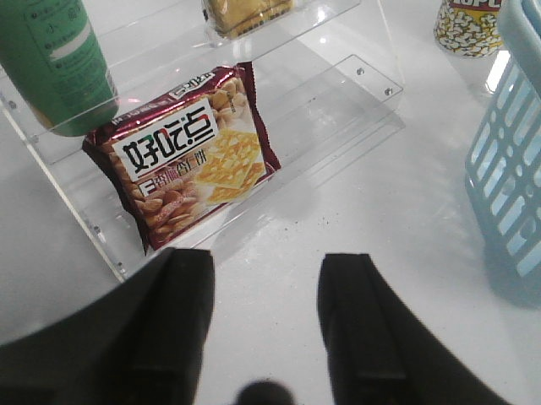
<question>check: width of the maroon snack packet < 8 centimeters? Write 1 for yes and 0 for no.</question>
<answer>0</answer>
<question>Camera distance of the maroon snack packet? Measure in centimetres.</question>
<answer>Approx. 33.1 centimeters.</answer>
